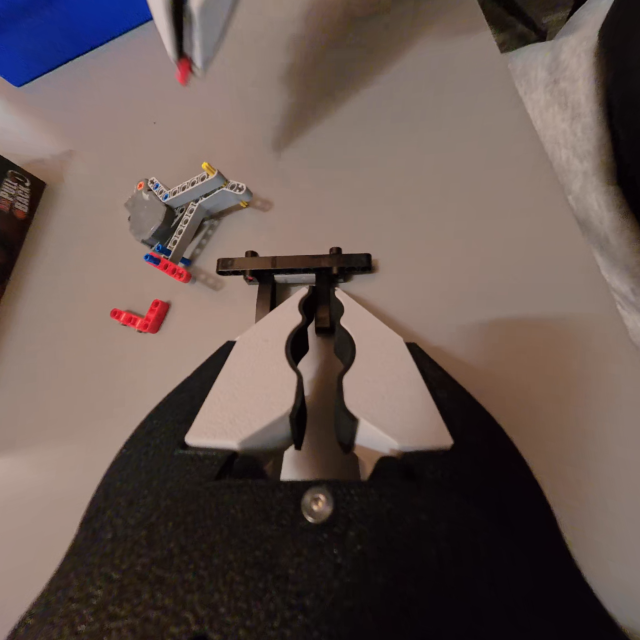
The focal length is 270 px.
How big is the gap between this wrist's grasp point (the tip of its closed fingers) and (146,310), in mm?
132

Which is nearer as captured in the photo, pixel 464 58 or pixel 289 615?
pixel 289 615

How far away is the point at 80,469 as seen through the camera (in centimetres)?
17.2

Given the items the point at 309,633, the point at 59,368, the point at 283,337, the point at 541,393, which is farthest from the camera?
the point at 59,368

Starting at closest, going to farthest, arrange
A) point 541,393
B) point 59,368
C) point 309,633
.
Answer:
point 309,633
point 541,393
point 59,368

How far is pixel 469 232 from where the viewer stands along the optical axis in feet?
0.480

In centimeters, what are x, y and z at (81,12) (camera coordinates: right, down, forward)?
(-25.8, -33.2, 29.0)

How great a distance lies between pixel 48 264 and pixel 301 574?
0.320 metres

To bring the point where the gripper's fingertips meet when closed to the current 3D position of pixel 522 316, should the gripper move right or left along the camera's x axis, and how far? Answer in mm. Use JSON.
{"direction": "right", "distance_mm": 97}

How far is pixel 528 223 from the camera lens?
13.9 cm

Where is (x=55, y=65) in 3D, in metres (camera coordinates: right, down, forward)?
(-0.328, -0.316, 0.333)

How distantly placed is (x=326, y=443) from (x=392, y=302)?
0.269 ft

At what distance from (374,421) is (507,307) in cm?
10.5

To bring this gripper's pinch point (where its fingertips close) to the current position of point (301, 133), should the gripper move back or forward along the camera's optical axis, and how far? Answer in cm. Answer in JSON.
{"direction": "forward", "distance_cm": 4.6}

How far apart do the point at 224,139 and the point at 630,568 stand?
328 millimetres

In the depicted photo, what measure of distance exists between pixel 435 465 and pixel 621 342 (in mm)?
120

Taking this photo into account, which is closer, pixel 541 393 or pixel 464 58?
pixel 541 393

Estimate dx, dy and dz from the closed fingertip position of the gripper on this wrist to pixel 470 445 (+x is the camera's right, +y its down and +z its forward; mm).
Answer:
(36, 44, -88)

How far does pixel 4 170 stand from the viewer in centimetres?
24.2

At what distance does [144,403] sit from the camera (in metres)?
0.173

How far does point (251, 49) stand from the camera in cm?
24.2

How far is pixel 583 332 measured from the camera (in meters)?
0.121

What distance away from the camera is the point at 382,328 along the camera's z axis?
4.06 inches

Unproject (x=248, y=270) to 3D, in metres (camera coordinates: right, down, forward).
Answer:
(-0.039, -0.027, 0.148)

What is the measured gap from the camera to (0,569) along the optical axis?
0.550ft

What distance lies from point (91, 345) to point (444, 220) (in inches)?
10.05
